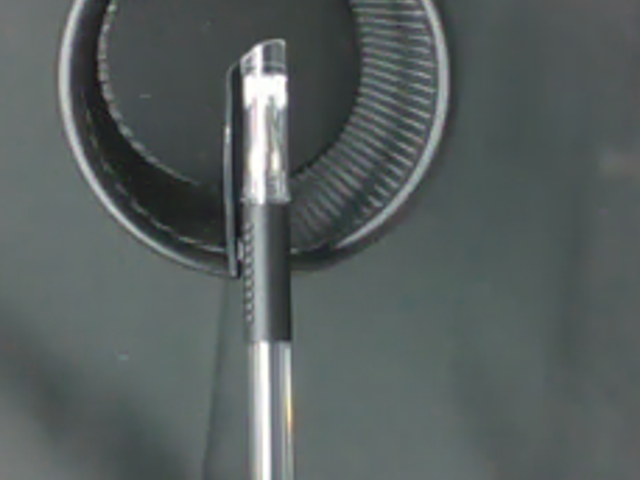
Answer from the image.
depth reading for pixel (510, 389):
402 millimeters
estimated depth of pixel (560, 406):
405 millimeters
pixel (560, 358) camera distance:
402 millimeters
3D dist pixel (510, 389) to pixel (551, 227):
53 millimeters
